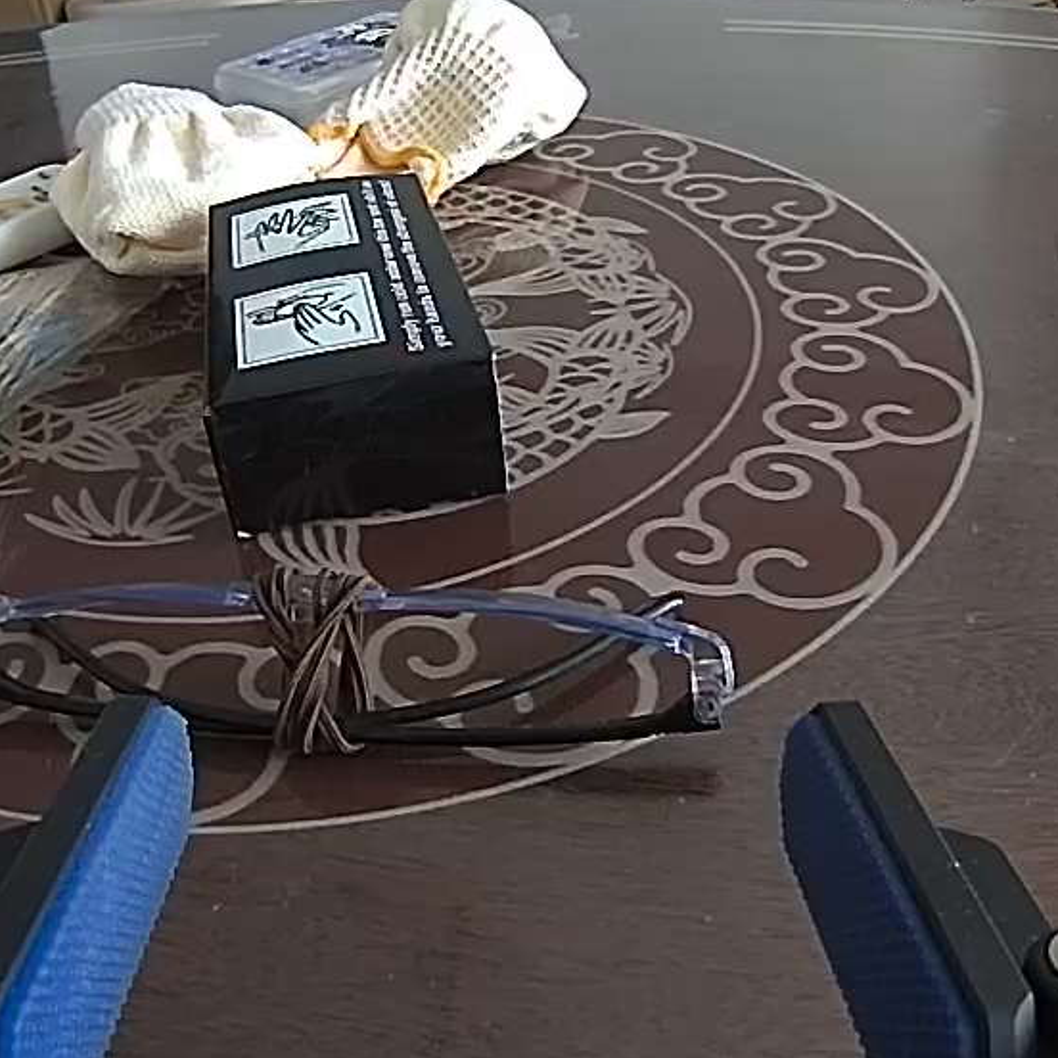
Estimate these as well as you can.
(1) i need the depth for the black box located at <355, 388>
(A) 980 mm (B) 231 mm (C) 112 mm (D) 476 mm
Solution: (B)
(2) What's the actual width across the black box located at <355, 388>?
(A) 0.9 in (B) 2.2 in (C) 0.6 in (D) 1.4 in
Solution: (B)
